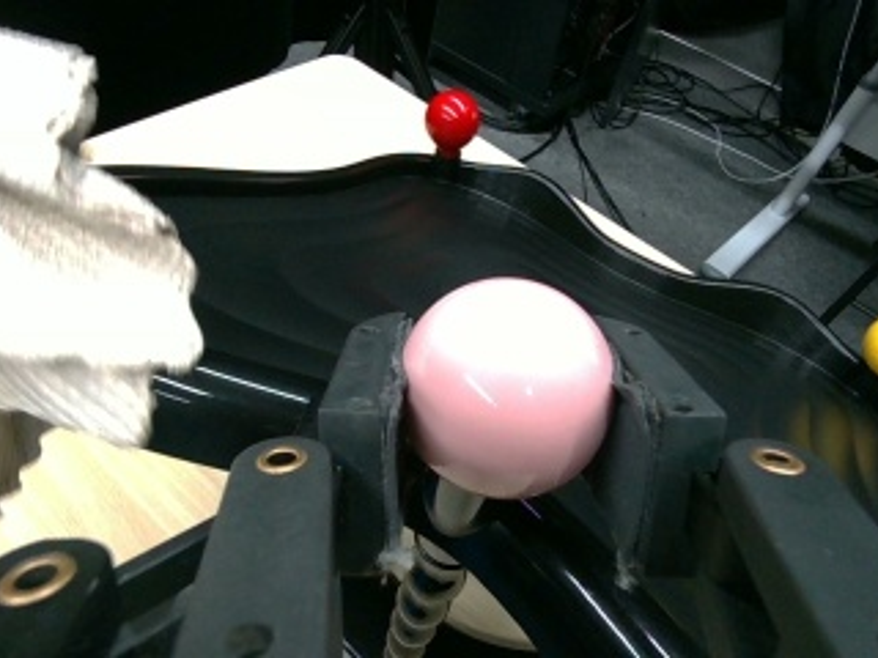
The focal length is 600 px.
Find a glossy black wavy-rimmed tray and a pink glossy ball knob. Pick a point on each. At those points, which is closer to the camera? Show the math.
Glossy black wavy-rimmed tray: pixel (316, 259), depth ≈ 22.8 cm
Pink glossy ball knob: pixel (508, 382), depth ≈ 7.9 cm
Depths: 7.9 < 22.8
Closer: pink glossy ball knob
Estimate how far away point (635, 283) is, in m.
0.32
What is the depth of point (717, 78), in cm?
199.9
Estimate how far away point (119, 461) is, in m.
0.33
